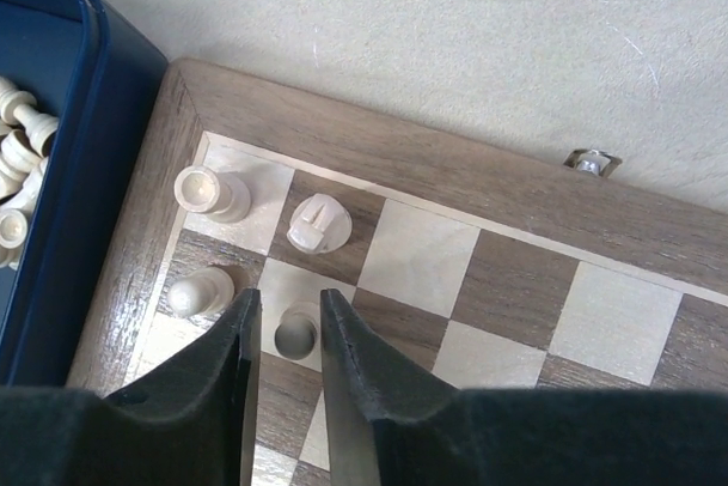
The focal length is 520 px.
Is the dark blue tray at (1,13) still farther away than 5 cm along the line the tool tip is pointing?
Yes.
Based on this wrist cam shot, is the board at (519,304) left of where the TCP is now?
No.
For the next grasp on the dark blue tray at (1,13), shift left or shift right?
Left.
